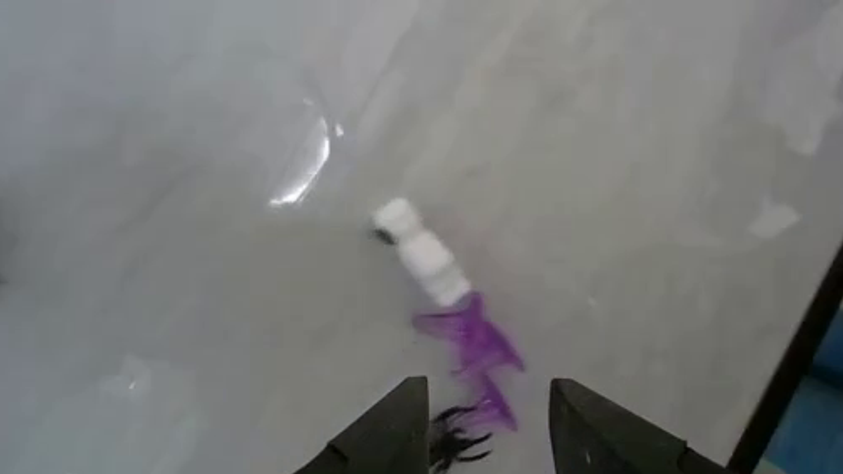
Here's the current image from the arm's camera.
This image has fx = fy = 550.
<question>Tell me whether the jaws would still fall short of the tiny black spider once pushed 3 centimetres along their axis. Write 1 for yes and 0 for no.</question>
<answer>1</answer>
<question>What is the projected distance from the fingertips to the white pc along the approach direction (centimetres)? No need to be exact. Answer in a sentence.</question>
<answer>Counting only the direction the gripper points, the white pc is ahead of the jaw tips by 6 centimetres.</answer>
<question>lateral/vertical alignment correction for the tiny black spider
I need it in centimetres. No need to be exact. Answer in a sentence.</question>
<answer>Depth aside, aligning with the tiny black spider needs a move of 1 centimetre to the left and 5 centimetres down.</answer>
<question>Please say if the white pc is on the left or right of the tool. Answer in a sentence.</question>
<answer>Relative to my fingers, the white pc is on my left.</answer>
